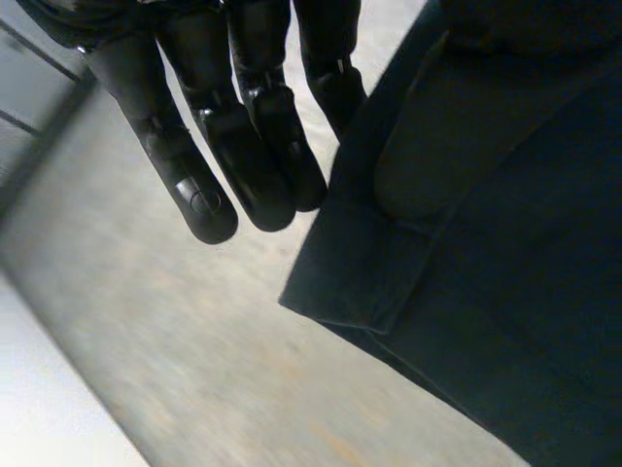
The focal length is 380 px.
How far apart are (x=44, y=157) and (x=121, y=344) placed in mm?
716

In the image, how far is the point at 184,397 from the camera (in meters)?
0.659

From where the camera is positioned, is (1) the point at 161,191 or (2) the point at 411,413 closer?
(2) the point at 411,413

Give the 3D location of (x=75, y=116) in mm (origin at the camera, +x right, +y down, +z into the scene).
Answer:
(-708, -361, 1132)

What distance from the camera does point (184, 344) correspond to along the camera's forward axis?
69.7 cm

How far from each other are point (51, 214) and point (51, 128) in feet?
1.046

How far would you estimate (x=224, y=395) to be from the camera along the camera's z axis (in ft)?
2.062

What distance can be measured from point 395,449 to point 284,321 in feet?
0.810

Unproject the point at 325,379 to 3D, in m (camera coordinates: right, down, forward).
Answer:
(0.020, 0.214, 0.569)

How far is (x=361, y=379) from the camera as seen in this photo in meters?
0.548

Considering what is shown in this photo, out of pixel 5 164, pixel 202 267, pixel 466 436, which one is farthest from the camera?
pixel 5 164

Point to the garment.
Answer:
(486, 293)

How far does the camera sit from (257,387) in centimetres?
61.0

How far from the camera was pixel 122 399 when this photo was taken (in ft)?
2.334

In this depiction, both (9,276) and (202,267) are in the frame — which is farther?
(9,276)

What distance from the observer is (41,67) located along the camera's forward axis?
108.5 centimetres

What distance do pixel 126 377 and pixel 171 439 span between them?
6.35 inches

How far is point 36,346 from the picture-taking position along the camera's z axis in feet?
2.604
